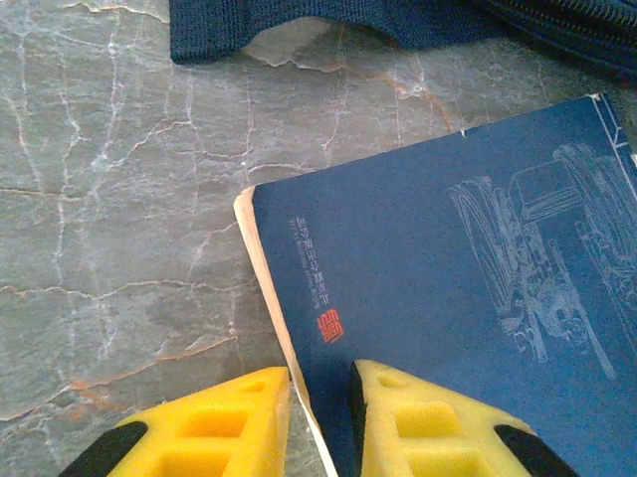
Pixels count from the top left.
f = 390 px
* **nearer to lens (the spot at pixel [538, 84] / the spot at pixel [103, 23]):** The spot at pixel [103, 23].
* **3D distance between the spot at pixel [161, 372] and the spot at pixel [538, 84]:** 0.150 meters.
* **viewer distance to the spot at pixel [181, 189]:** 0.102 meters.
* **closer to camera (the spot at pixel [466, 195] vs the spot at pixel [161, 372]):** The spot at pixel [161, 372].
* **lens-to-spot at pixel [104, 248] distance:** 0.096 meters.
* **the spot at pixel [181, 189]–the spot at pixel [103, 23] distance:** 0.050 meters.
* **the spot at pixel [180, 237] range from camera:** 0.100 meters.
